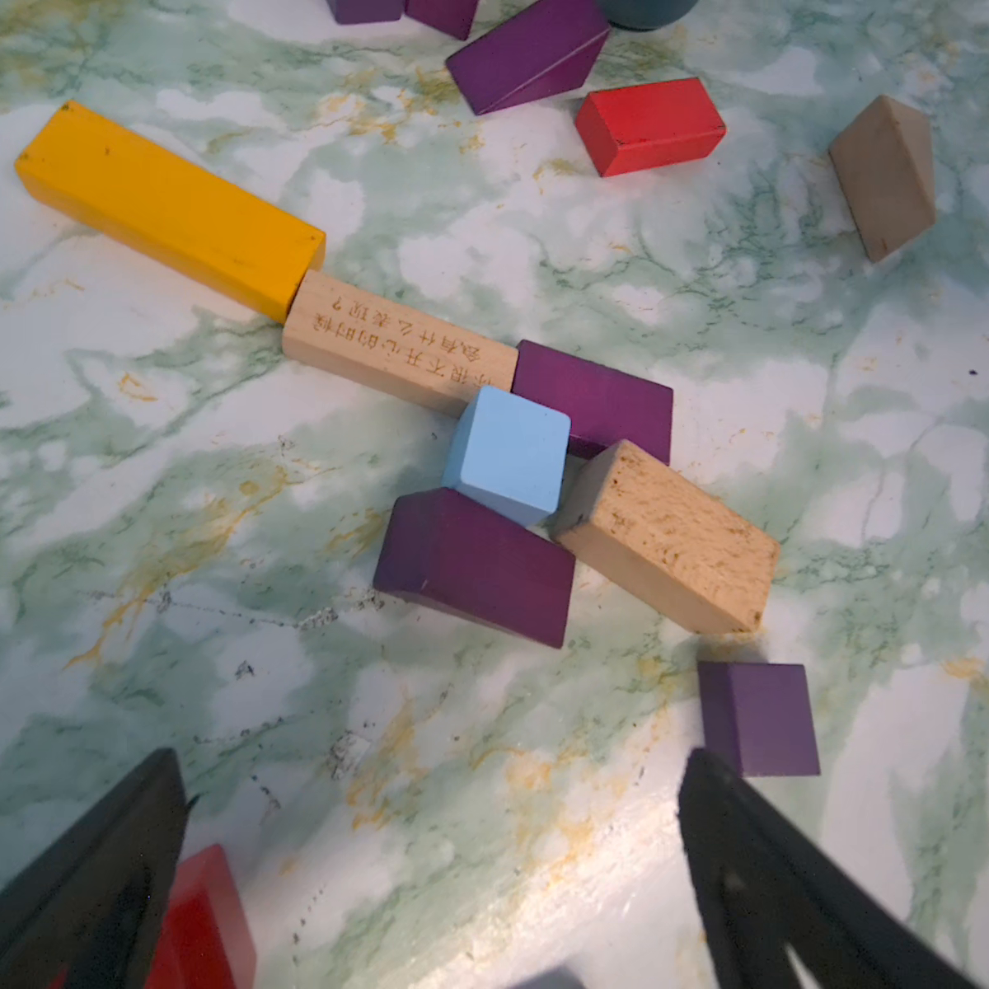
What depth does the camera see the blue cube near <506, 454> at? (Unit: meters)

0.162 meters

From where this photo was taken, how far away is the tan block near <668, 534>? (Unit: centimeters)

16.7 centimeters

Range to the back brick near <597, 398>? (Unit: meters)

0.193 meters

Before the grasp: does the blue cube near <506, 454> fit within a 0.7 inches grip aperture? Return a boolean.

false

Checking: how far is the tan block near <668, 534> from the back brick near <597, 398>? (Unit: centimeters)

5.1 centimeters

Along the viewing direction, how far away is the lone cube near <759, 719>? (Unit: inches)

6.8 inches

